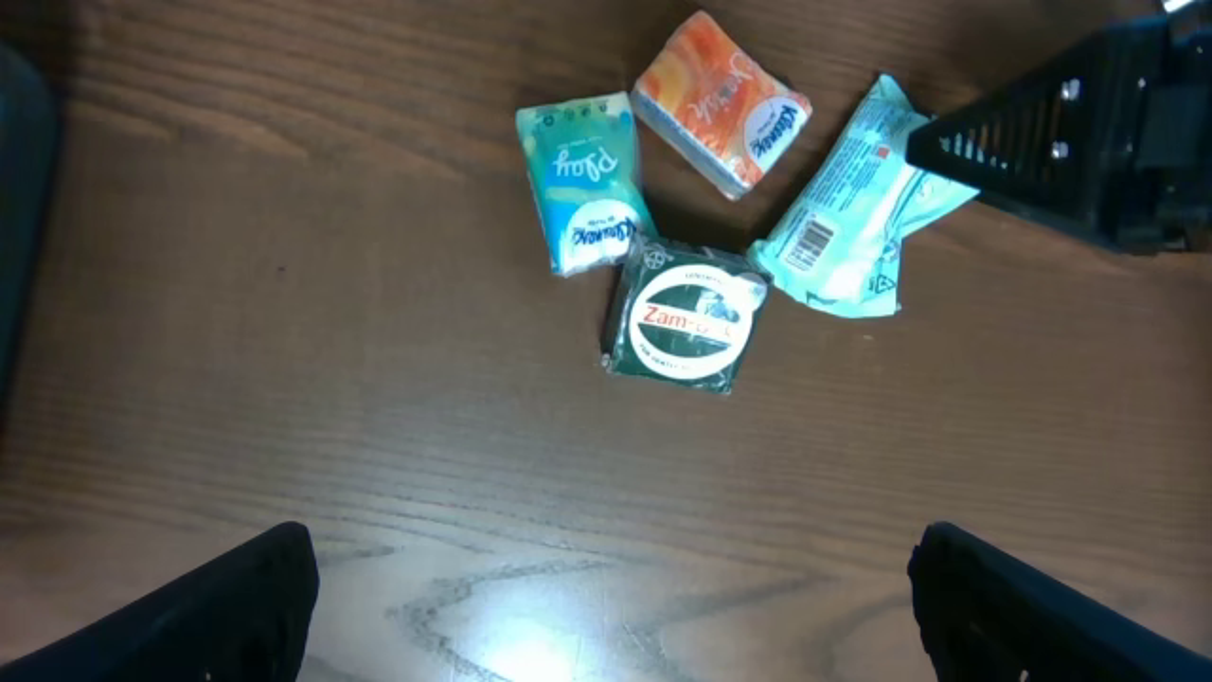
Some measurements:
> So if the green Zam-Buk tin at x=692, y=290 were to go to where the orange pack at x=730, y=116 is, what's that move in the camera's left/right, up/down and forward/back? [centimeters]
right: 1.9; up: 8.2; forward: 1.0
> Is the orange pack narrow enough relative to a 5 cm gripper opening? True or false?
False.
> Given a 4.7 cm finger opening, is the green Zam-Buk tin at x=692, y=290 too wide? True or false?
True.
